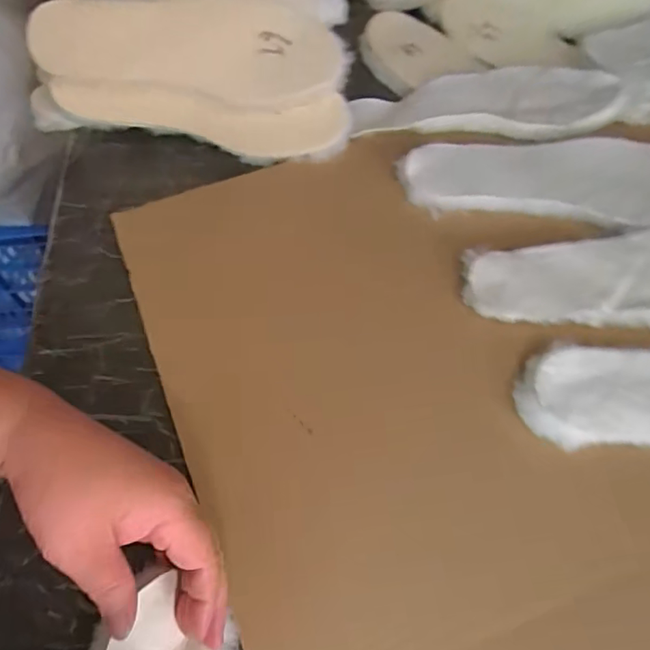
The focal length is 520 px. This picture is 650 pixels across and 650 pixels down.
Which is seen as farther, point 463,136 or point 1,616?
point 463,136

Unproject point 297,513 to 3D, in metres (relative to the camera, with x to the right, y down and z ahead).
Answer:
(-0.019, 0.130, 0.357)

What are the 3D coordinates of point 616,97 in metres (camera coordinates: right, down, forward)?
(0.277, -0.216, 0.490)

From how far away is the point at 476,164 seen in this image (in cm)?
46.5

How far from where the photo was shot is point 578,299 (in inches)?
15.38

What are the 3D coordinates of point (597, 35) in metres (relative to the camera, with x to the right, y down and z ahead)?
(0.297, -0.316, 0.562)

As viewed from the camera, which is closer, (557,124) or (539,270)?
(539,270)

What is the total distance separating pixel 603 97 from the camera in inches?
19.63

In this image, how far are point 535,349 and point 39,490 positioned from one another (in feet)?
1.083

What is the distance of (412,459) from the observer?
0.373 meters

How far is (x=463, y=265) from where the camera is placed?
419 millimetres

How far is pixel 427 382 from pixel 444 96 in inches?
12.33

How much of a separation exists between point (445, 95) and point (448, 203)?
14.7 cm

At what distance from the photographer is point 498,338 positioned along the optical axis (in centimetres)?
39.9

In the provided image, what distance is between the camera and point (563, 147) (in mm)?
467

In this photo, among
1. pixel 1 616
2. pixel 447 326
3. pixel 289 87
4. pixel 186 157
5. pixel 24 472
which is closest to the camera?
pixel 24 472

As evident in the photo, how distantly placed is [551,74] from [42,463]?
56.8cm

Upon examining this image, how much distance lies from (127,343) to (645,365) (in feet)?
1.261

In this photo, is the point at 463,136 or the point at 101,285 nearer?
the point at 101,285

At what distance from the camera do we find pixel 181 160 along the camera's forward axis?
0.519 metres

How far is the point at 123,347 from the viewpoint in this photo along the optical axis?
0.406 m

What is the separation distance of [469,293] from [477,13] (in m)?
0.447

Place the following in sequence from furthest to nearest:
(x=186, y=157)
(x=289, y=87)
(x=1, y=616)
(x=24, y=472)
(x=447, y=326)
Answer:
(x=186, y=157) → (x=289, y=87) → (x=447, y=326) → (x=1, y=616) → (x=24, y=472)
